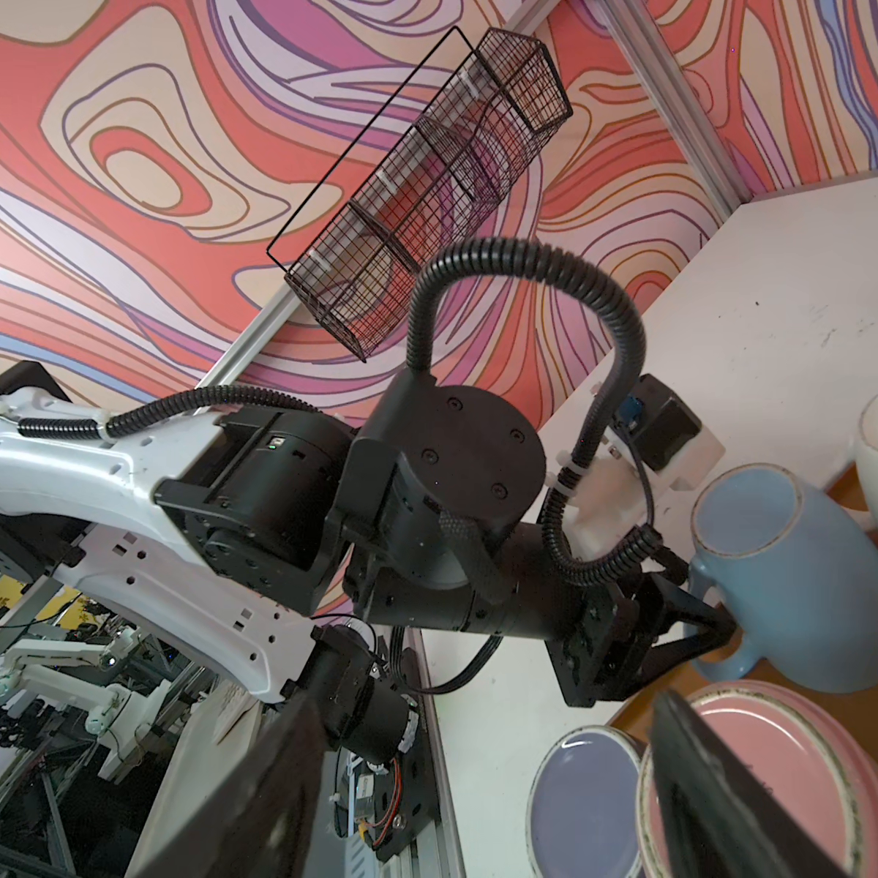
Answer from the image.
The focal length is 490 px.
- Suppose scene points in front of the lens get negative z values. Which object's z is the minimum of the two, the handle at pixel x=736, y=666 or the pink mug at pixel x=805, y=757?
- the handle
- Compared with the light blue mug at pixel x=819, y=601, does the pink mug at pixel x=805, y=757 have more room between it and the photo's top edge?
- yes
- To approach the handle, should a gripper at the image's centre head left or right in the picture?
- right
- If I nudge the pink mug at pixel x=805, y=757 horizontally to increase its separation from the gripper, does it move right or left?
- right
